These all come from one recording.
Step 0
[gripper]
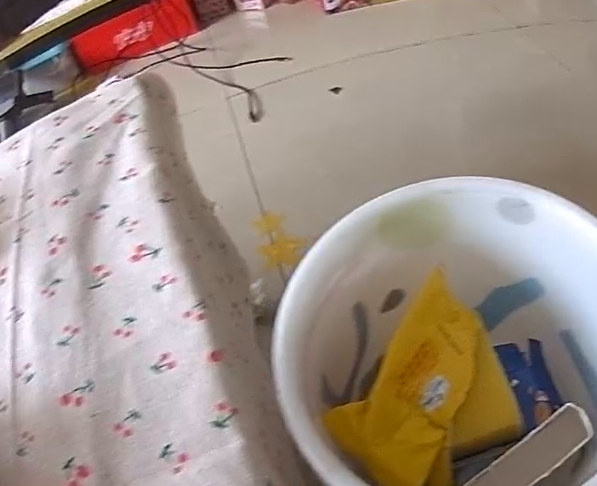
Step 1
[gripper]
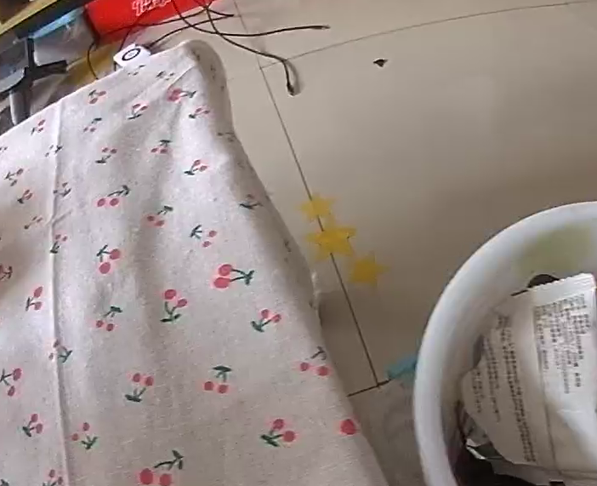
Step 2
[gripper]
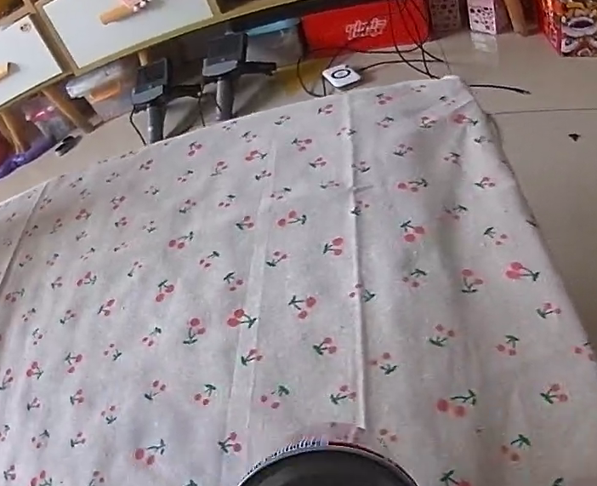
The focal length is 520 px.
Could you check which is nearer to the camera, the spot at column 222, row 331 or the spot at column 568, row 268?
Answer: spot at column 222, row 331
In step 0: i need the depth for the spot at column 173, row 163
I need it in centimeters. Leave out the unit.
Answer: 36.0
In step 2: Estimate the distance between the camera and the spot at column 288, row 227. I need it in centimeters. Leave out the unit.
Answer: 32.7
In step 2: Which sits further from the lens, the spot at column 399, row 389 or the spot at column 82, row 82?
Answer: spot at column 82, row 82
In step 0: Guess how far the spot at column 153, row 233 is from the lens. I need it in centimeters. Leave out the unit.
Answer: 29.4
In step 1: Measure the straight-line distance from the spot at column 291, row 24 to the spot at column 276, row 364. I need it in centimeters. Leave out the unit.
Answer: 86.8
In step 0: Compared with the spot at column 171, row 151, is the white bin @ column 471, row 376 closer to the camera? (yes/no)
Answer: Yes
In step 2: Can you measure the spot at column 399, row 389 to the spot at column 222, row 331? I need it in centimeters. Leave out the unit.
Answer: 10.7
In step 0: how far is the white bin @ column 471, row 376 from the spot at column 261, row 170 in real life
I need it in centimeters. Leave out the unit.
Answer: 54.8
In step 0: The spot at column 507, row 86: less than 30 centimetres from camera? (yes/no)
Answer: No
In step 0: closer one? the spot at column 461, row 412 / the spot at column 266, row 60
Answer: spot at column 461, row 412
